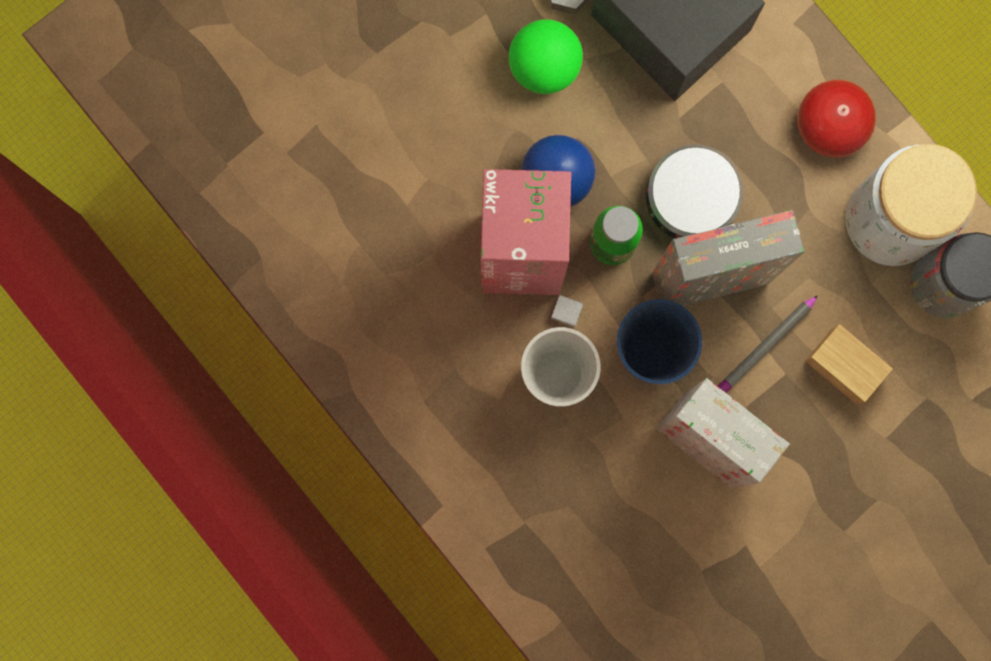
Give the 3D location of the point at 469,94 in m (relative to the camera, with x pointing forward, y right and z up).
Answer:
(1.657, -0.024, 0.217)

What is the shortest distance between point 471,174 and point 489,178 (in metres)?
0.210

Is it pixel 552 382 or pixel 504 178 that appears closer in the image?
pixel 504 178

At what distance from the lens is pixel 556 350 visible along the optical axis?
162.3cm

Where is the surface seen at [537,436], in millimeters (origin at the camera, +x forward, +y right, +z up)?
(1622, 38, -96)

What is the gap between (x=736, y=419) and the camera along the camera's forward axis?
1447 millimetres

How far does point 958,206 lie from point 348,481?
0.983 meters

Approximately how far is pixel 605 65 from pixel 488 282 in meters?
0.248

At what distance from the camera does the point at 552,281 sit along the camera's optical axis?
1.547 metres

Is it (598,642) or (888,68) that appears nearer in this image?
(598,642)

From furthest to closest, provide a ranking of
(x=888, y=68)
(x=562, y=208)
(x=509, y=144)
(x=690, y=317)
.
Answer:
(x=888, y=68), (x=509, y=144), (x=690, y=317), (x=562, y=208)

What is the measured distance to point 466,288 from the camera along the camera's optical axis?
163.7 cm

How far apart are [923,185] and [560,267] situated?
31.4 centimetres

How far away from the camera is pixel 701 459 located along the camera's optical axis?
1.583 m

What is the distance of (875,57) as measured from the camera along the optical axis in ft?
7.576

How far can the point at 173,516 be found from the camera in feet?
7.358

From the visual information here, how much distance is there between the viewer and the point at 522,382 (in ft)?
5.340

